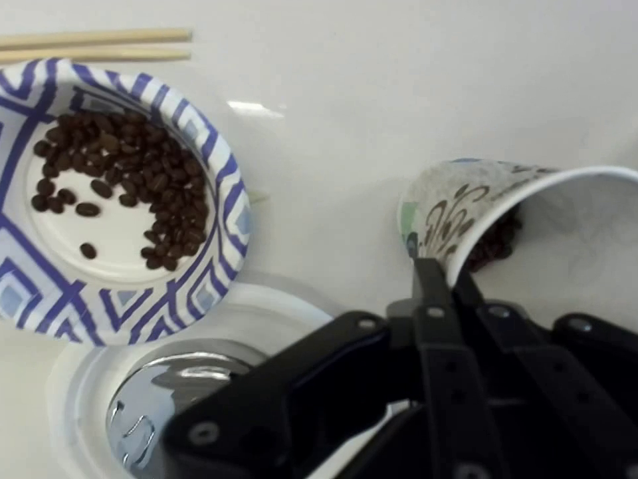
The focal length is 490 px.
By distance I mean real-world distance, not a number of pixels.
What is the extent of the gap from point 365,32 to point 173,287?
0.177 meters

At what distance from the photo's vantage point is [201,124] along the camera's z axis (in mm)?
238

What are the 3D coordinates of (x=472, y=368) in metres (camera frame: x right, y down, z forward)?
(0.030, 0.025, 0.094)

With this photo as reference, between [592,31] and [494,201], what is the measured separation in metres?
0.176

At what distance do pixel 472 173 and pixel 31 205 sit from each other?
23.6cm

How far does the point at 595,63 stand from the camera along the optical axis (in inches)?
10.43

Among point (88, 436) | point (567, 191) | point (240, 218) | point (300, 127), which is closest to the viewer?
point (567, 191)

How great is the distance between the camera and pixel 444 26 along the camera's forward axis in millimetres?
257

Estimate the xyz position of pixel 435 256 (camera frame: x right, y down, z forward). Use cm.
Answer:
(4.2, 0.6, 17.2)

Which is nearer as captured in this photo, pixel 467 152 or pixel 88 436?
pixel 467 152

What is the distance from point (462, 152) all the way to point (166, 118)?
163mm

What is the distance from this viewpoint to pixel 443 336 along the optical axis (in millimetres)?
112

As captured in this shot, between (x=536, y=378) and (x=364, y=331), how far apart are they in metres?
0.040

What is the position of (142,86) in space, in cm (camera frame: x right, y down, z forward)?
(-8.1, -7.1, 23.0)

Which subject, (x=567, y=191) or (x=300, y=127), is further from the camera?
(x=300, y=127)

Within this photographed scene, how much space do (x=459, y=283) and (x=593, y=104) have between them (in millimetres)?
195

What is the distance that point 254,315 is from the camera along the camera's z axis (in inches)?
12.18

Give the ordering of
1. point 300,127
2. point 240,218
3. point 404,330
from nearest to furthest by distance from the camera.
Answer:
1. point 404,330
2. point 240,218
3. point 300,127

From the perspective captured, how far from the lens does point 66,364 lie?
0.308 metres

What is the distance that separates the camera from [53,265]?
0.932 feet

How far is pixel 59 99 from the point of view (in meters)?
0.247

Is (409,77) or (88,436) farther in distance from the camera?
(88,436)

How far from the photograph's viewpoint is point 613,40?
0.261 metres
